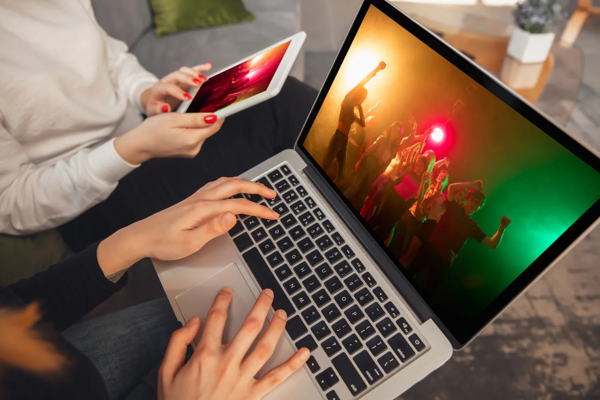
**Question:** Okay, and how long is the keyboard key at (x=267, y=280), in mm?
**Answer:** 88 mm

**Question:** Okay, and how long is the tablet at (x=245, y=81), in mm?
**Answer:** 174 mm

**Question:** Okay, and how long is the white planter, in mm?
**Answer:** 88 mm

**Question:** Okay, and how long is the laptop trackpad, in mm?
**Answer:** 115 mm

